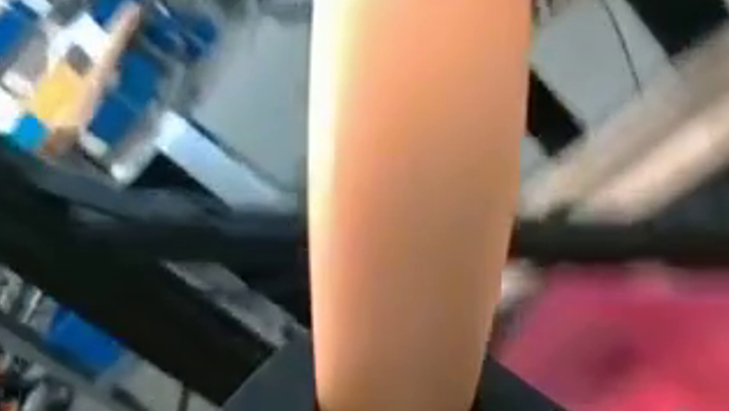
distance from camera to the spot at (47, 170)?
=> The depth is 30.9 centimetres.
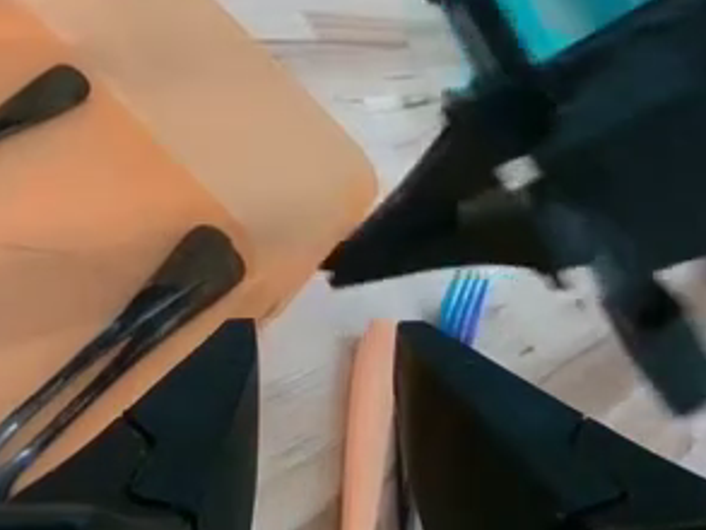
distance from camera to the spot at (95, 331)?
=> The depth is 27.0 centimetres.
